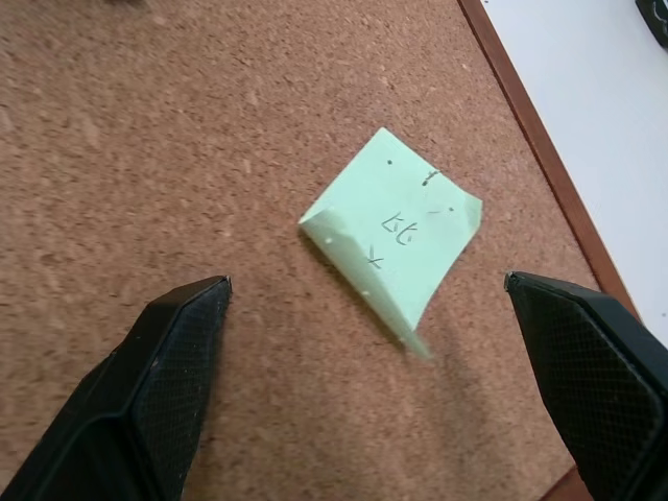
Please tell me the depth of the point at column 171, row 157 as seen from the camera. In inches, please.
Around 4.5 inches.

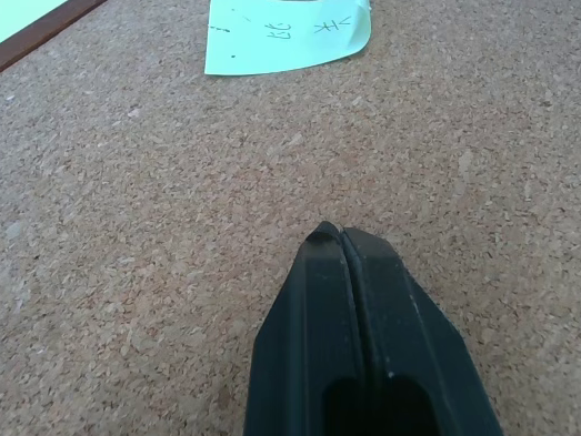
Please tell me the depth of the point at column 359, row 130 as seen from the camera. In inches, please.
Around 5.3 inches.

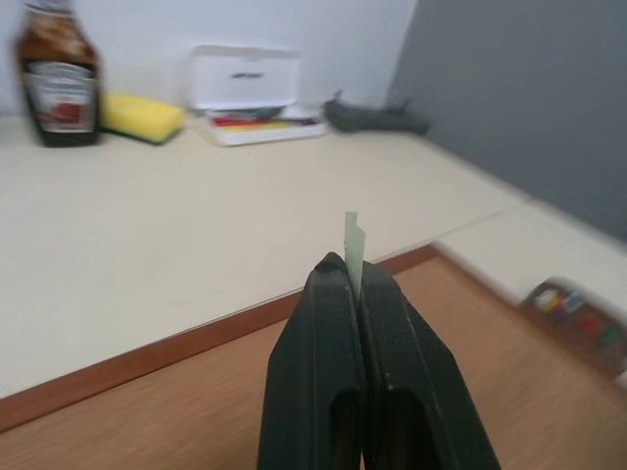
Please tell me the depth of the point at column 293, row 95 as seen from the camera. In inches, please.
Around 29.4 inches.

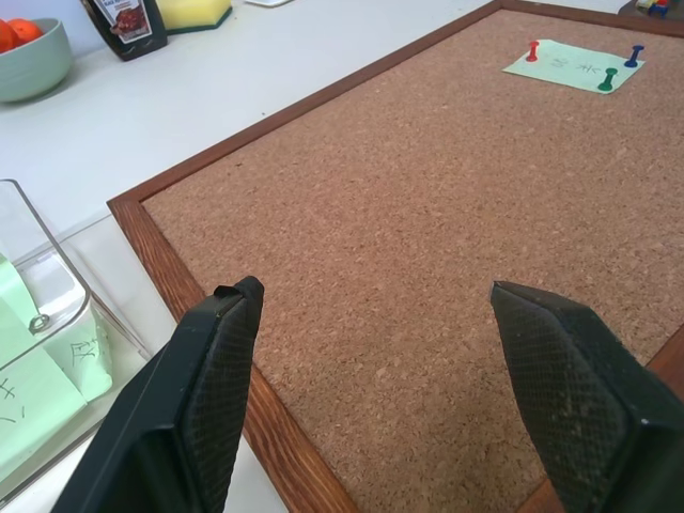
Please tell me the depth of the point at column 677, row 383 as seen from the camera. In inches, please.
Around 5.7 inches.

